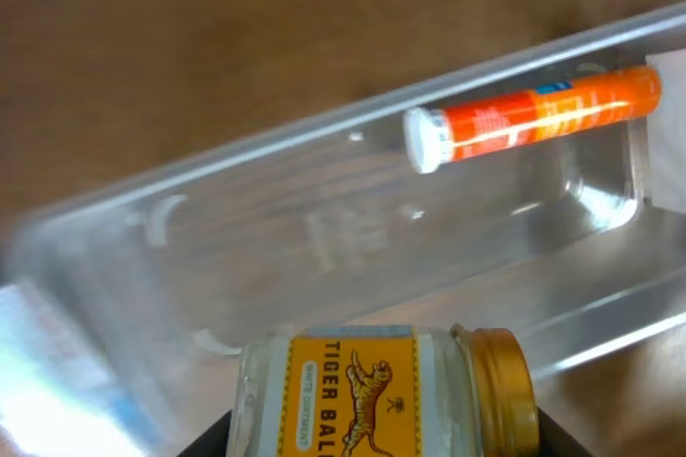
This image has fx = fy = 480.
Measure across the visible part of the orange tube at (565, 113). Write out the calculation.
True size: about 14.3 cm
Edges: (408, 143), (660, 96)
Size in pixels = sqrt((660 - 408)^2 + (143 - 96)^2) = 256 px
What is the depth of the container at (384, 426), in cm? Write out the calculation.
True size: about 4.8 cm
Edges: (230, 426), (538, 426)
Size in pixels = 538 - 230 = 308 px
Distance from the camera = focal length * true size / size in pixels = 480 * 4.8 / 308 = 7.5 cm
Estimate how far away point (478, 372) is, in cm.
7.9
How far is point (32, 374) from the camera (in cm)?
24.3
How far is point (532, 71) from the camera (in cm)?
27.4
